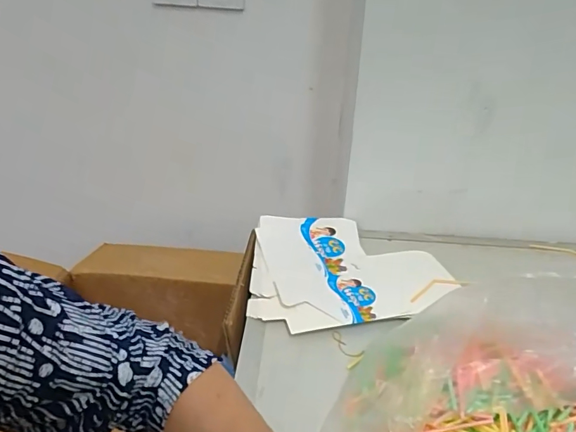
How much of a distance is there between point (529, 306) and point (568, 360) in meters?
0.054

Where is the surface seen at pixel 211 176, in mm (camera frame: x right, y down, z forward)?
(-191, -100, 1113)

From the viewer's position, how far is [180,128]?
105.5 cm

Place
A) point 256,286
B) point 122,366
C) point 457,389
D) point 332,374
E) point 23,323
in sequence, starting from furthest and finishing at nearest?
point 256,286, point 332,374, point 457,389, point 122,366, point 23,323

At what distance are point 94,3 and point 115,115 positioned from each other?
0.243 meters

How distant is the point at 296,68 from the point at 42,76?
1.882 feet

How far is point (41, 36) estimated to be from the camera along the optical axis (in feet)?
3.181

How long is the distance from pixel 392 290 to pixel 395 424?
243mm

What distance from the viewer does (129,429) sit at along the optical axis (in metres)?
0.337

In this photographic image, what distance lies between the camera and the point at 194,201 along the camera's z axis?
112.8cm

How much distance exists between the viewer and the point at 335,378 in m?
0.503

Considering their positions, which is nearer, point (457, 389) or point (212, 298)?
point (457, 389)

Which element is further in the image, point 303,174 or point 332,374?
point 303,174

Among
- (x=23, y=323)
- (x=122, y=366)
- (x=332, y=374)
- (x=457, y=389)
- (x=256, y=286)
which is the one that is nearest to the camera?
(x=23, y=323)

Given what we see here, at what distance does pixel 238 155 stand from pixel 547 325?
799 millimetres

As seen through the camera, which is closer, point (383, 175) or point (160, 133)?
point (383, 175)

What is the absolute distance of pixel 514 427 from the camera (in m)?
0.408

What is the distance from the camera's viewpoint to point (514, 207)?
32.67 inches

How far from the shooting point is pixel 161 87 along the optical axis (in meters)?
1.002

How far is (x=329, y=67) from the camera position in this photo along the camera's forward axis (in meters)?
0.866

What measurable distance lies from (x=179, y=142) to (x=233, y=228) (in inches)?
9.76

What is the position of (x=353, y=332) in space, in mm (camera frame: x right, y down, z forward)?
(80, 144, 546)

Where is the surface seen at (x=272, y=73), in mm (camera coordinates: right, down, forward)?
(-33, -305, 950)
